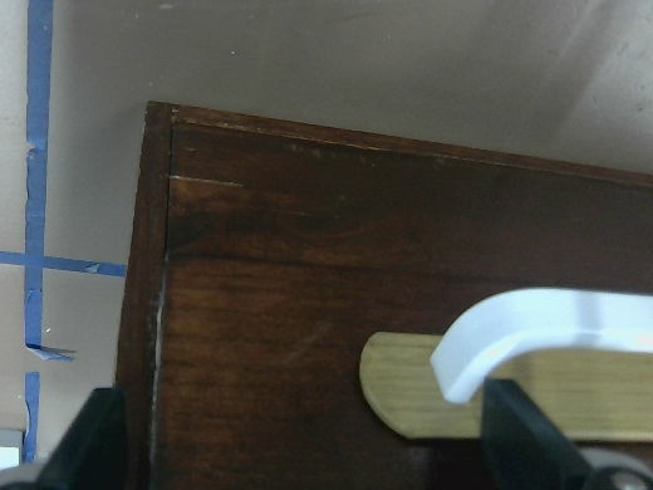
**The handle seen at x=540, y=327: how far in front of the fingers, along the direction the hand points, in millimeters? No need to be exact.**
10 mm.

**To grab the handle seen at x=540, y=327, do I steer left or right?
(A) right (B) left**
A

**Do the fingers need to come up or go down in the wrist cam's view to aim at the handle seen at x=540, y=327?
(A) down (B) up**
B

